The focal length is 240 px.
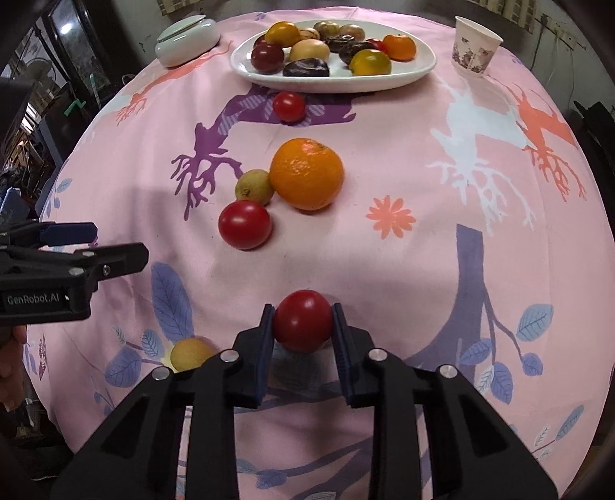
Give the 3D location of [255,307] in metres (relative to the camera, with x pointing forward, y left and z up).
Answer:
(0.140, 0.030, -0.034)

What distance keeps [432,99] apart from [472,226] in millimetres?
153

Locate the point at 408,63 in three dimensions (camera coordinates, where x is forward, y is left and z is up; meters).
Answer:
(0.208, -0.132, 0.239)

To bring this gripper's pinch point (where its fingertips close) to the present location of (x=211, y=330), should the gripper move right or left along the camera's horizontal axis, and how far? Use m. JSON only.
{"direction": "left", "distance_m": 0.061}

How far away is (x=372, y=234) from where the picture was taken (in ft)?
0.480

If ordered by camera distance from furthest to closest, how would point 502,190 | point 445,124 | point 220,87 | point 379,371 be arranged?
point 220,87 > point 445,124 > point 502,190 > point 379,371

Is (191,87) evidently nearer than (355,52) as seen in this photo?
No

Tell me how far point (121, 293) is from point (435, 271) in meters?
0.241

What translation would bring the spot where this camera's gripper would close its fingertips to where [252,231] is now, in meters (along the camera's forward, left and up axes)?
(0.008, 0.032, 0.048)

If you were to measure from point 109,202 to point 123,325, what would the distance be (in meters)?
0.146

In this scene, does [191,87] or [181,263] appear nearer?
[181,263]

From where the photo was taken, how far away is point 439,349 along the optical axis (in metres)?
0.117

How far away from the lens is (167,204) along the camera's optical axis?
0.588 feet

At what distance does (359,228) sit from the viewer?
0.149 meters

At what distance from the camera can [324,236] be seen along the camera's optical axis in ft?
0.493

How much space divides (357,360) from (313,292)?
1.78 inches

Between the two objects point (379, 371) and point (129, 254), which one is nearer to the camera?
point (379, 371)

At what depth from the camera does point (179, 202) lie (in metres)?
0.178

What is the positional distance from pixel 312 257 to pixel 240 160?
104mm

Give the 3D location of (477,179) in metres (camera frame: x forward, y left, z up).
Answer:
(0.149, -0.141, 0.059)

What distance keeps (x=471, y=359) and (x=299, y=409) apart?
0.111 meters

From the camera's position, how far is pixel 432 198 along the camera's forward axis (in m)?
0.150

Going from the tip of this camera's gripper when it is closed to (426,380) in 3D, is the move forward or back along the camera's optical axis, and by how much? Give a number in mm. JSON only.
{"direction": "back", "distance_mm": 64}

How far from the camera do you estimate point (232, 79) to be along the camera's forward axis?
23.7 cm

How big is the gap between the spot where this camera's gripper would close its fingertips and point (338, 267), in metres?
0.036

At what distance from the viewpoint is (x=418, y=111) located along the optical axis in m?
0.181

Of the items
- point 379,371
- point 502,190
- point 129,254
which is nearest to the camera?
point 379,371
